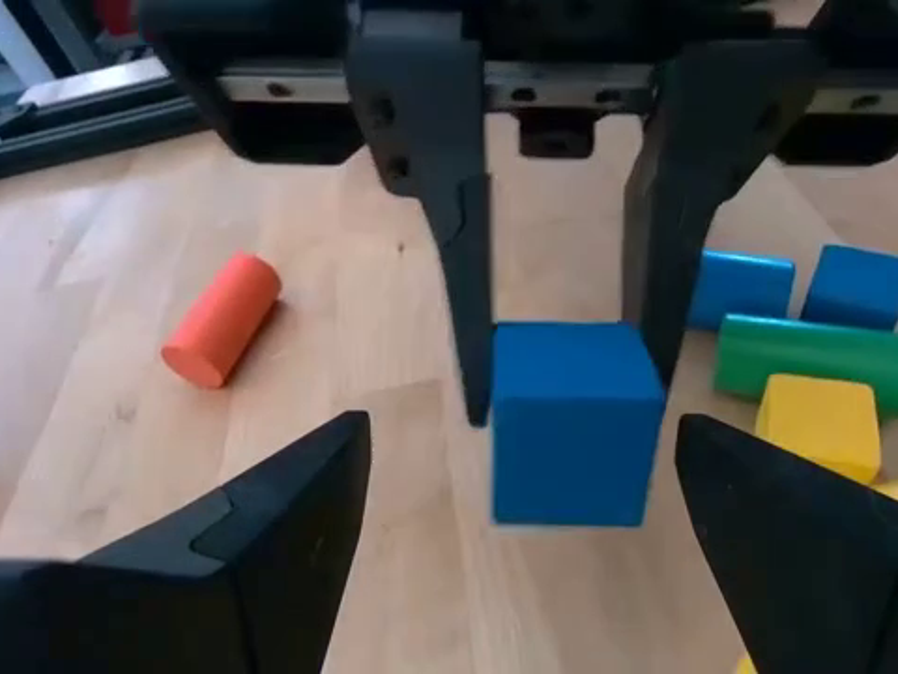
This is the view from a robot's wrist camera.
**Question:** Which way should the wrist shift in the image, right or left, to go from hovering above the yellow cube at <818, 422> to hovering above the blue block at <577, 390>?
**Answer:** left

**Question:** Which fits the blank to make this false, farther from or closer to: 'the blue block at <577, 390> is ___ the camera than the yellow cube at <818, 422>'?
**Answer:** farther from

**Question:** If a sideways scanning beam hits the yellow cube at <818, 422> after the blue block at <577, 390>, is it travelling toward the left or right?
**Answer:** right

